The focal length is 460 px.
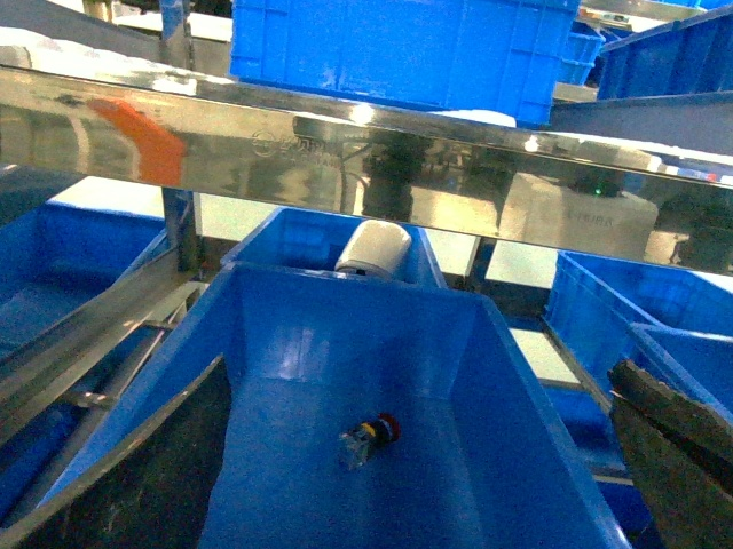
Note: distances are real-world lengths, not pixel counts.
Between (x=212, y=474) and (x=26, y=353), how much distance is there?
2.089 ft

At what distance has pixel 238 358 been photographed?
61.9 centimetres

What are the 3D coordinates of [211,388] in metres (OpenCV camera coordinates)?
(-0.032, 0.020, 0.089)

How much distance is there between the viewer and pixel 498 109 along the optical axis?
59.9 centimetres

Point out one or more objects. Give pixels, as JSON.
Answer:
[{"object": "steel shelf beam", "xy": [344, 137]}]

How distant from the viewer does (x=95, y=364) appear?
67.8 cm

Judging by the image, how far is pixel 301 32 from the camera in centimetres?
56.2

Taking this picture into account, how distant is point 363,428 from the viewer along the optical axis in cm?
54.6

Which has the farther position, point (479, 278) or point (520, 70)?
point (479, 278)

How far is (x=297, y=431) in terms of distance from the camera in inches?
22.71

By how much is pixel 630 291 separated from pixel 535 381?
76.1cm

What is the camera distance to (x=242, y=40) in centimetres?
56.6

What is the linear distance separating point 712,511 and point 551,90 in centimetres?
61.7

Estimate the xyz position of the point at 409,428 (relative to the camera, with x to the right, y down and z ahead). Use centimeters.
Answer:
(4.3, 19.2, 61.0)

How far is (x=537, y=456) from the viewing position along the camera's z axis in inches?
15.35

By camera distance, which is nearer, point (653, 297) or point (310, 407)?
point (310, 407)

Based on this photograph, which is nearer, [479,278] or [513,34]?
[513,34]

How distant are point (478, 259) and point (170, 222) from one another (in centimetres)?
67.6
